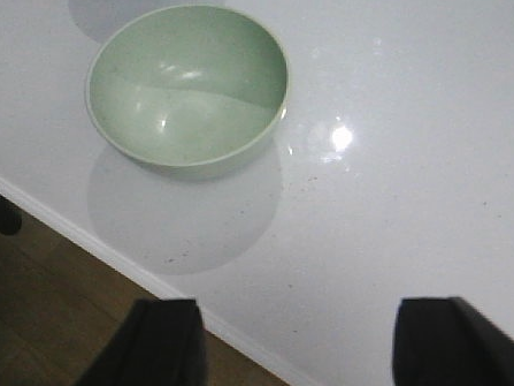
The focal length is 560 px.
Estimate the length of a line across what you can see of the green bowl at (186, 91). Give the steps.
Actual span: about 13.1 cm
Edges: (86, 86), (286, 86)
Span in pixels = 286 - 86 = 200 px
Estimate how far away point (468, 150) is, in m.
0.414
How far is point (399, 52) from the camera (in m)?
0.458
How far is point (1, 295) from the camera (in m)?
1.128
